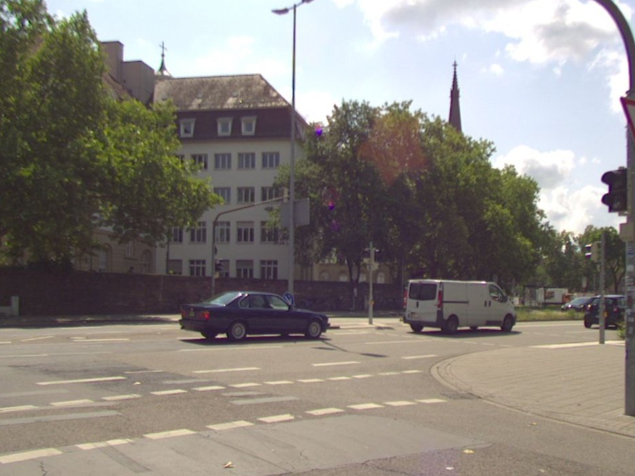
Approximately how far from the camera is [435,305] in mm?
23662

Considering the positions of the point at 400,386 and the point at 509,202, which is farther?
the point at 509,202

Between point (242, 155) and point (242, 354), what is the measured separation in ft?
151

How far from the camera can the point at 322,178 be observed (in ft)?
172

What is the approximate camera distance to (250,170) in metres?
62.8

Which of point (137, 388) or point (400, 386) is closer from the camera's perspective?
point (137, 388)

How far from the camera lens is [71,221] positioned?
30595 millimetres

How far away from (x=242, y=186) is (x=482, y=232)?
73.4 feet

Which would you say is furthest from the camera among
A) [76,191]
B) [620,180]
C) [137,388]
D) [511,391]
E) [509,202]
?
[509,202]

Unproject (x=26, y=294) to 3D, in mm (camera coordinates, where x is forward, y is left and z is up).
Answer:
(34488, 14784, -2821)

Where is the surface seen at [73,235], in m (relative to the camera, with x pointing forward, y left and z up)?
(32.96, 11.79, 0.11)

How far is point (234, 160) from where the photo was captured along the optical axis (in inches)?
2473

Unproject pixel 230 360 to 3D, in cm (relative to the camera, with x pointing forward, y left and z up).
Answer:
(1628, 212, -293)

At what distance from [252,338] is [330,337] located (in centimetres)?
679

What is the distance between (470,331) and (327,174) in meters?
31.4

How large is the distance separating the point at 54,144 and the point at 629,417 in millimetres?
37612

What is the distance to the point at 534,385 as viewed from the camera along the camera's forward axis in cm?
1265

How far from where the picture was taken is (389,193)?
184ft

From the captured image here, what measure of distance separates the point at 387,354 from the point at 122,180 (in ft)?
62.2

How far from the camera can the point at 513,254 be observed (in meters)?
69.6

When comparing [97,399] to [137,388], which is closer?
[97,399]

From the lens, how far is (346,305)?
5371 cm

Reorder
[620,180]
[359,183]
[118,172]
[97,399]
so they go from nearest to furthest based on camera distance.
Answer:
1. [620,180]
2. [97,399]
3. [118,172]
4. [359,183]
